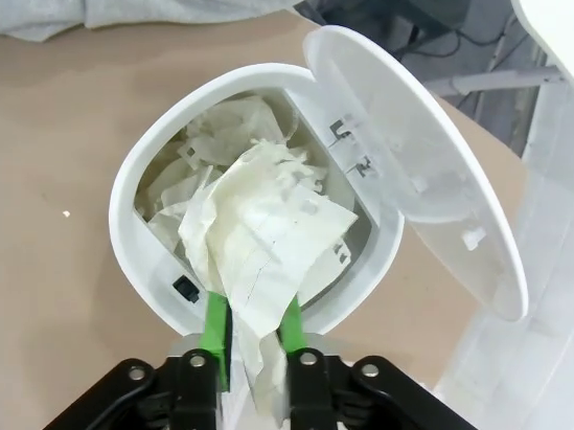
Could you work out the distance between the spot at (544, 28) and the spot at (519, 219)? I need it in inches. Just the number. 48.5
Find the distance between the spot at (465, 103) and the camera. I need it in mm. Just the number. 1423
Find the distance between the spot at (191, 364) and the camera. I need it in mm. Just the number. 101
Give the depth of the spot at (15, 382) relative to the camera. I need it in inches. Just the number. 10.5
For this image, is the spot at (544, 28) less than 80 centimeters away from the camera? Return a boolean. True
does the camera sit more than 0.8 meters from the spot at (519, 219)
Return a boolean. True
